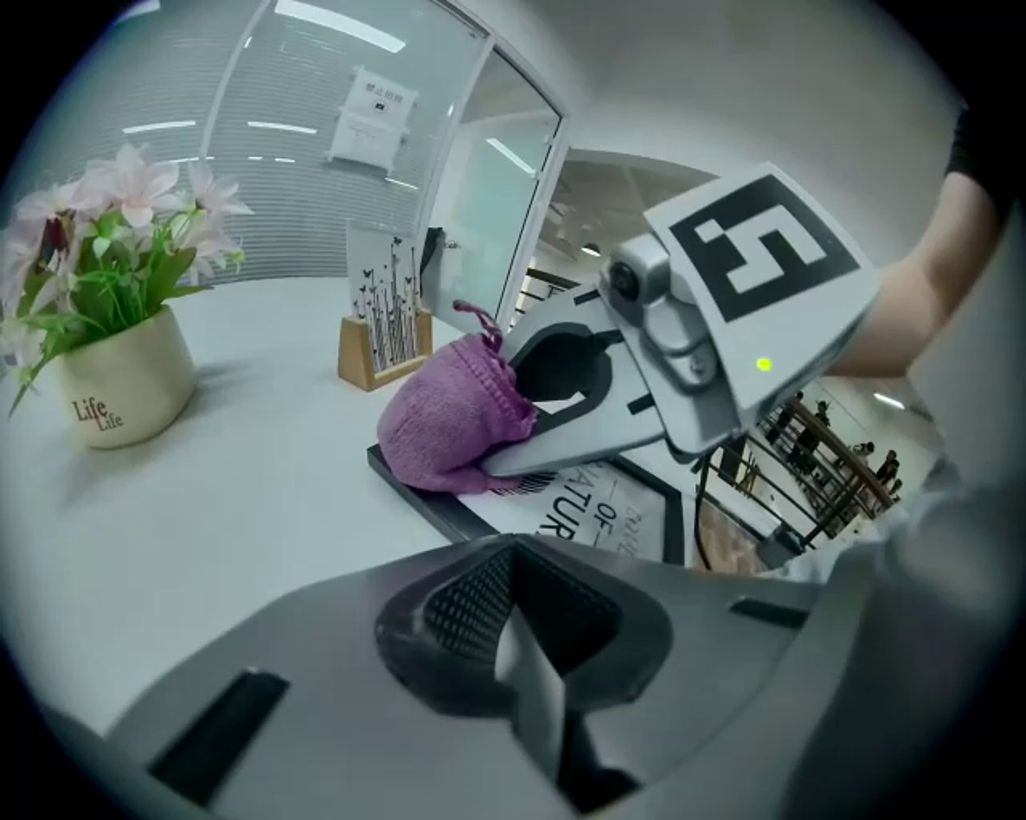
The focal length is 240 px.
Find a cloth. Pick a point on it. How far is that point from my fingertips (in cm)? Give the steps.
Where the fingertips would meet: pixel (528, 521), depth ~ 11.0 cm
Cloth: pixel (457, 420), depth ~ 11.6 cm
Forward = object depth - fingertip depth = 11.6 - 11.0 = 0.6 cm
Right of the fingertips ~ -3.5 cm
Down from the fingertips ~ -4.9 cm
Distance = sqrt(forward**2 + right**2 + down**2) = sqrt(0.6**2 + (-3.5)**2 + (-4.9)**2) = 6.1 cm
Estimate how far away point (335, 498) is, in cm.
11.0
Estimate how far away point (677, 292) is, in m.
0.101
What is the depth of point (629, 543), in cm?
13.6
